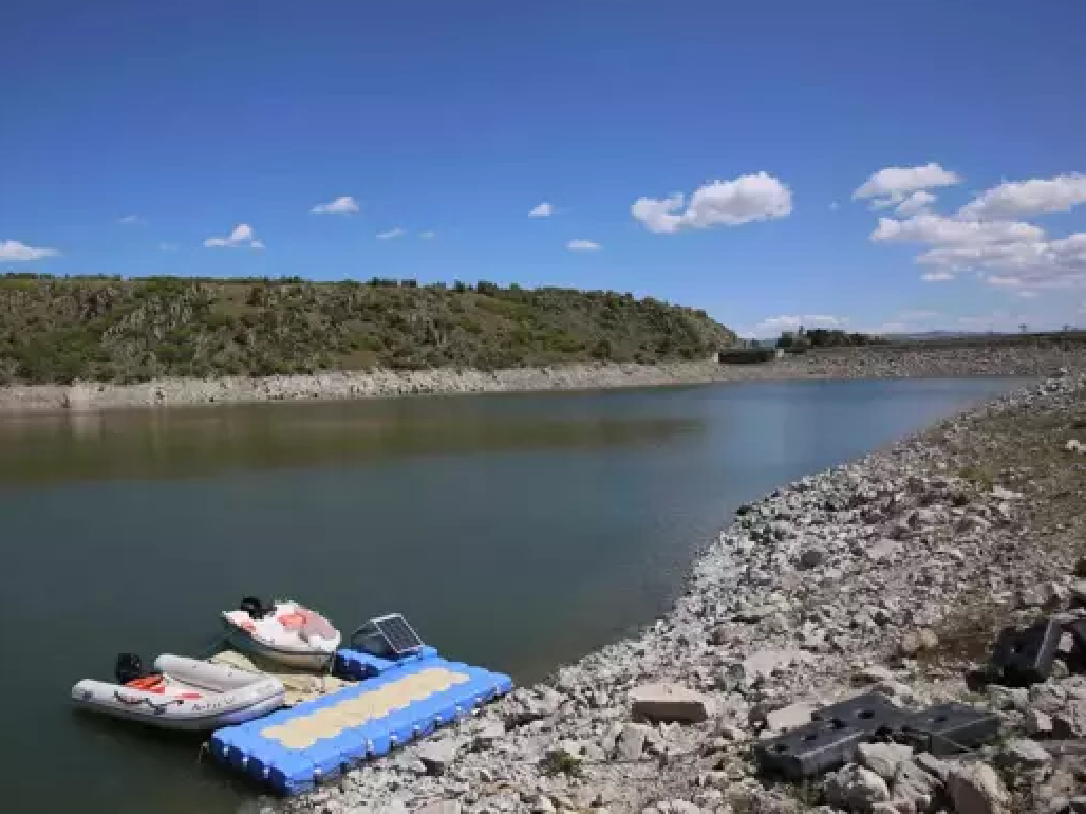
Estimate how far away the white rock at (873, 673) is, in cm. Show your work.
Opposite edges: (852, 677), (892, 672)
Real span ≈ 37.0 cm
Span in the image = √((892 - 852)² + (677 - 672)²) = 40 px
Focal length ≈ 950 px
Depth = focal length · real span / span in the image = 950 · 37.0 / 40 = 878.8 cm
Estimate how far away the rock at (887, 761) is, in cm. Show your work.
Opposite edges: (854, 756), (912, 756)
Real span ≈ 38.1 cm
Span in the image = 912 - 854 = 58 px
Depth = focal length · real span / span in the image = 950 · 38.1 / 58 = 624.1 cm
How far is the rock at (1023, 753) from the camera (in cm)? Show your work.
Opposite edges: (996, 756), (1051, 756)
Real span ≈ 34.8 cm
Span in the image = 1051 - 996 = 55 px
Depth = focal length · real span / span in the image = 950 · 34.8 / 55 = 601.1 cm
